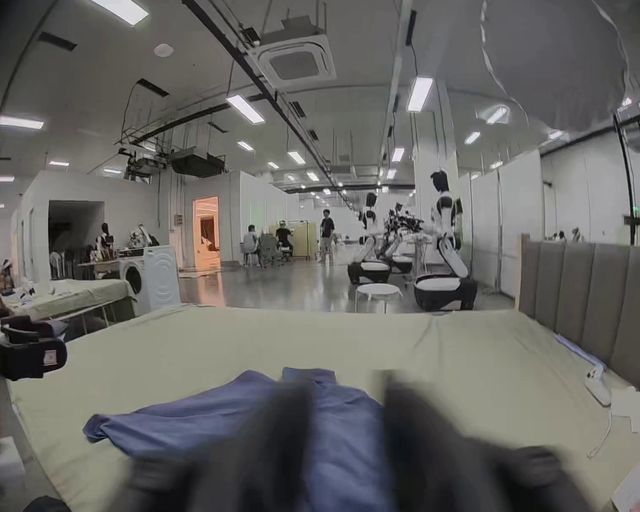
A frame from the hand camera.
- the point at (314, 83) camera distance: 5.70 m
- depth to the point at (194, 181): 7.59 m
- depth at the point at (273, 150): 8.65 m
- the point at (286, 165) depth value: 8.65 m
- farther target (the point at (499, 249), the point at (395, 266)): the point at (395, 266)
